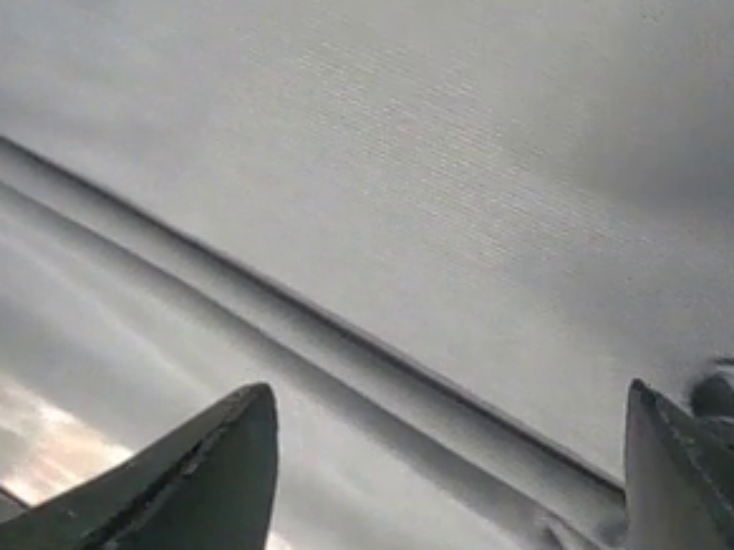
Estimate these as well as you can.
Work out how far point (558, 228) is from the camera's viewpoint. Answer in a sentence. Relative to the camera, point (558, 228) sits at a depth of 17.5 cm.
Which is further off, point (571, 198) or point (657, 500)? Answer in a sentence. Between point (657, 500) and point (571, 198), the one that lies farther from the camera is point (571, 198).
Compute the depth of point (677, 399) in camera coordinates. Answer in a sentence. The camera sees point (677, 399) at a depth of 18.4 cm.
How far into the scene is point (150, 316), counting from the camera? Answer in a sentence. Measured from the camera, point (150, 316) is 27.8 cm away.
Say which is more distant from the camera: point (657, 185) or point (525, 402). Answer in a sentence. Of the two, point (657, 185) and point (525, 402), the farther is point (525, 402).
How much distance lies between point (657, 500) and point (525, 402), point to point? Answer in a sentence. Between point (657, 500) and point (525, 402), the distance is 9.5 cm.
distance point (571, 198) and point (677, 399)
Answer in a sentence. Point (571, 198) and point (677, 399) are 4.7 cm apart.
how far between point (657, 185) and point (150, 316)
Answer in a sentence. distance from point (657, 185) to point (150, 316) is roughly 16.3 cm
